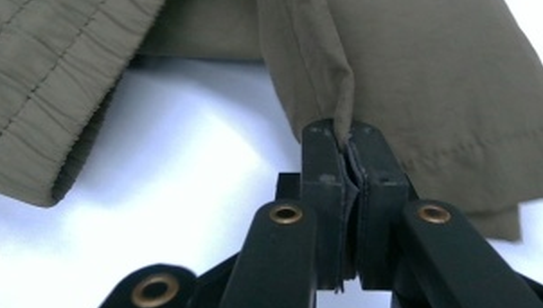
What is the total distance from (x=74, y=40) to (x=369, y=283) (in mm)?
127

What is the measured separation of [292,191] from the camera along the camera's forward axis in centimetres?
8.9

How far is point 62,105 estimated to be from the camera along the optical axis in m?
0.135

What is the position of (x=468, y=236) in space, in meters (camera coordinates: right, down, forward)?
(0.033, 0.014, 0.064)

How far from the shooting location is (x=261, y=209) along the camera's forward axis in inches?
2.94

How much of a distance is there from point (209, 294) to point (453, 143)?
0.114 m

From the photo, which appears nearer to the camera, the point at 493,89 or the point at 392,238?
the point at 392,238

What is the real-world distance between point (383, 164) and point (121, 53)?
0.334 ft

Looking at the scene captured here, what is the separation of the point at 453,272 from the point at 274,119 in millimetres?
125

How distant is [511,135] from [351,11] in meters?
0.079

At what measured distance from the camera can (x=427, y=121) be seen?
145 millimetres

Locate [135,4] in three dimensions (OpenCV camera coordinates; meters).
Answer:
(-0.049, -0.054, 0.142)

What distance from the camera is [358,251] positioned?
8.4 cm

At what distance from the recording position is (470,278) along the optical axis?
0.055 m

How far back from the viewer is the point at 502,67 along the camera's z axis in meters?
0.147

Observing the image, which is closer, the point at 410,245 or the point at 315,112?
the point at 410,245

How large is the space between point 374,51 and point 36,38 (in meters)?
0.122

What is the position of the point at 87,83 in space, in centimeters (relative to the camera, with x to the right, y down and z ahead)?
(-6.2, -2.4, 13.8)

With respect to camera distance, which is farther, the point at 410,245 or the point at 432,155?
the point at 432,155

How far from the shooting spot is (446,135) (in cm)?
14.4

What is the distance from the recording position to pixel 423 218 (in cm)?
7.0
